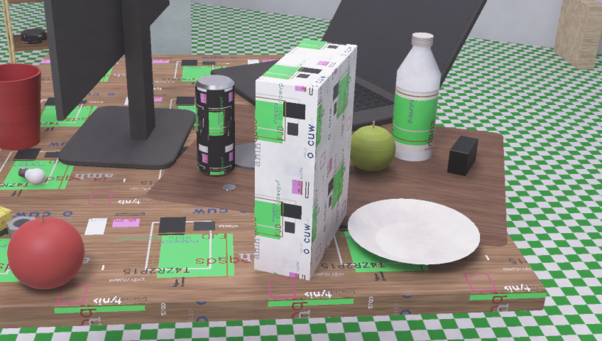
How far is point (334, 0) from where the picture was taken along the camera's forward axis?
4455 mm

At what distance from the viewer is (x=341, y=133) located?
87.8 cm

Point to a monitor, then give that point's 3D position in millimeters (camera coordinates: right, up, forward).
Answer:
(87, 60), at (-262, 135, 938)

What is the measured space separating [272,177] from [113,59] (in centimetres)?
37.2

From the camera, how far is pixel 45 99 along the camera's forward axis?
1326mm

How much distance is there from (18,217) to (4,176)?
160mm

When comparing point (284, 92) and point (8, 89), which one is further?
point (8, 89)

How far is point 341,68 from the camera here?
83.0 cm

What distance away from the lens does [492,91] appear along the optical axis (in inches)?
135.47

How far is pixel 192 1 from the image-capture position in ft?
15.712

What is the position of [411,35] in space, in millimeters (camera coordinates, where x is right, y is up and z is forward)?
(199, 244, 1378)

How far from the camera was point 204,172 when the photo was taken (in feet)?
3.500

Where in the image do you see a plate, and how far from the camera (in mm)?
(414, 231), 939 mm

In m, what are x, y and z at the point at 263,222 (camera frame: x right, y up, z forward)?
(-0.041, -0.056, 0.828)

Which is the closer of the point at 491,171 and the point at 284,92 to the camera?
the point at 284,92

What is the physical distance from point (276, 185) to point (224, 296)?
0.426 feet

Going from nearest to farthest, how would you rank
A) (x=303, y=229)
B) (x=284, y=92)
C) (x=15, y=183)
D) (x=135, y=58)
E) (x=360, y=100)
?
(x=284, y=92)
(x=303, y=229)
(x=15, y=183)
(x=135, y=58)
(x=360, y=100)

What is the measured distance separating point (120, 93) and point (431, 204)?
0.651 m

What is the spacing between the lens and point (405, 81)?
1.095 m
